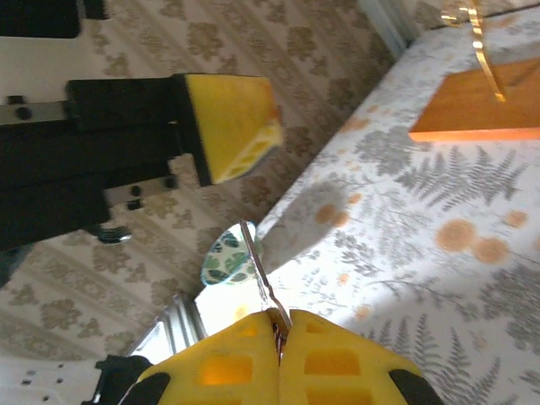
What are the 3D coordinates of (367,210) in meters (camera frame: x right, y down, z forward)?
(0.137, 0.011, 0.491)

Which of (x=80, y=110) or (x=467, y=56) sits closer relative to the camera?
(x=80, y=110)

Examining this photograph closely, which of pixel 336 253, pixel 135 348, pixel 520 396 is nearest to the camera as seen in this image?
pixel 520 396

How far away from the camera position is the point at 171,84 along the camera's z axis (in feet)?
0.622

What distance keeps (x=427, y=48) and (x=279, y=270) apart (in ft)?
1.633

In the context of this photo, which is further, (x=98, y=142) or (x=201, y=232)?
(x=201, y=232)

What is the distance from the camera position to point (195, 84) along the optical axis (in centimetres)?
17.4

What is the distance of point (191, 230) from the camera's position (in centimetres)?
71.5

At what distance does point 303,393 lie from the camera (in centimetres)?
5.7

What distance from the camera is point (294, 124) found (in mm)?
740

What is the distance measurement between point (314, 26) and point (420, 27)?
22.6 cm

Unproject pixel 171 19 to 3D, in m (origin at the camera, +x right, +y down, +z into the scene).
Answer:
(-0.172, -0.320, 0.604)

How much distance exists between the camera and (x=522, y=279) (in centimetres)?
29.8

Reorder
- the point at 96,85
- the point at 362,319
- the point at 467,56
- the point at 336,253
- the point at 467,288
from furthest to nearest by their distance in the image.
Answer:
1. the point at 467,56
2. the point at 336,253
3. the point at 362,319
4. the point at 467,288
5. the point at 96,85

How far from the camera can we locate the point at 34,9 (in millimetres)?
152

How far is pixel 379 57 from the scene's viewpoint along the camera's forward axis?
77.5cm

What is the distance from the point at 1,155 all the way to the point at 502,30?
65.7cm

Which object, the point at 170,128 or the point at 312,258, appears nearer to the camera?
the point at 170,128

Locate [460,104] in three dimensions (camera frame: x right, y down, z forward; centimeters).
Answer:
(25.8, -13.3, 46.4)

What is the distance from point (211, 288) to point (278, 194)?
246mm

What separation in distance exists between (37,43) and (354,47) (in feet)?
2.318

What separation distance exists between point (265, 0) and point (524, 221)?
0.575 meters

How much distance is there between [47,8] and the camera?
0.508ft
